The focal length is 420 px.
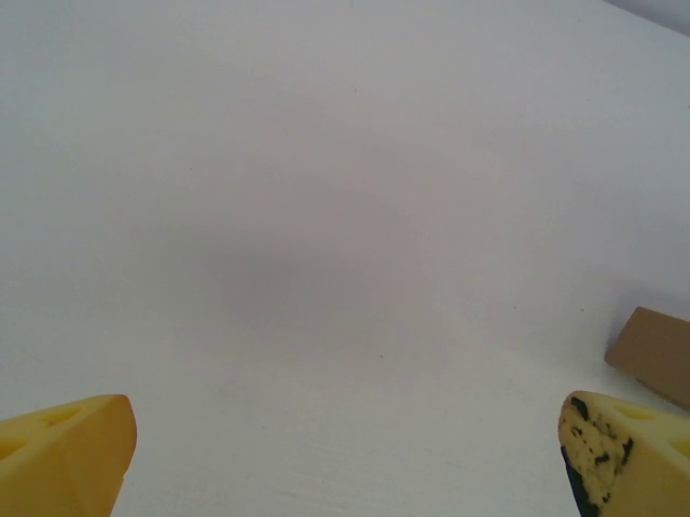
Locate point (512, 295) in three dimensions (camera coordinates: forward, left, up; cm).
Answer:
(26.7, -10.9, -2.4)

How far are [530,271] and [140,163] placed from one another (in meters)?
0.251

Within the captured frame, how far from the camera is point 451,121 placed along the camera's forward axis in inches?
12.17

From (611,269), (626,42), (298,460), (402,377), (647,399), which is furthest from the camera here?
(626,42)

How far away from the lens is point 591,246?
29.7 cm

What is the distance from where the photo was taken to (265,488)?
0.197m

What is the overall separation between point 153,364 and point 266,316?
0.060 meters

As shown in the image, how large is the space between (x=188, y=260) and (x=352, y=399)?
114 mm

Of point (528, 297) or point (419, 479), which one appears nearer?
point (419, 479)

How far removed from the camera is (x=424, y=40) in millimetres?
334

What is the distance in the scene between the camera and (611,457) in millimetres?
77

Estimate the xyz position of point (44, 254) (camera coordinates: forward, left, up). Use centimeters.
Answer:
(21.2, 15.0, 0.2)

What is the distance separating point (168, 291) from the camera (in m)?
0.219

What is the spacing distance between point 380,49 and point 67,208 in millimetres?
240

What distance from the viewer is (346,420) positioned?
21.6cm

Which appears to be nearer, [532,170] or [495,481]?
[495,481]

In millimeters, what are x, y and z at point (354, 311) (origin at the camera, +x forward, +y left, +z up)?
(238, -7, -30)

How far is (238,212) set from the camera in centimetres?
24.4

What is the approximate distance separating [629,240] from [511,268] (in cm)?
10.8

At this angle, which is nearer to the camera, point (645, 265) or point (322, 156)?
point (322, 156)

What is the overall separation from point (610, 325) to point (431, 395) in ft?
0.456

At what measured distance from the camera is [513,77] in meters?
0.344

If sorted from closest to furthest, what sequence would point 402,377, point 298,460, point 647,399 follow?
1. point 298,460
2. point 402,377
3. point 647,399
